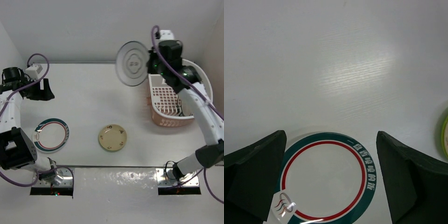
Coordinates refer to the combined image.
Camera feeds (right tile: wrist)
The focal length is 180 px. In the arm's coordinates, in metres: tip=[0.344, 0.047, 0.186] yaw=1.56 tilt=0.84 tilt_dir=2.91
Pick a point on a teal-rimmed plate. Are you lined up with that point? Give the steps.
Teal-rimmed plate: pixel (326, 183)
Where the gripper would land if it went straight down: (310, 112)
Gap right in the image ≈ 0.027 m
Gap up in the image ≈ -0.138 m
Image right, in the arm's axes = (cos(yaw), sin(yaw)) = (cos(1.56), sin(1.56)) = (0.011, 1.000)
Image up, in the arm's axes = (-sin(yaw), cos(yaw)) = (-1.000, 0.011)
Move = gap right · image right + gap up · image up = 0.027 · (0.011, 1.000) + (-0.138) · (-1.000, 0.011) = (0.138, 0.025) m
Target = tip + move = (0.344, 0.047) + (0.138, 0.025) = (0.482, 0.072) m
Distance to move = √(0.138² + 0.025²) = 0.140 m
Lined up (within 0.02 m)? 0.140 ≥ 0.02, so no
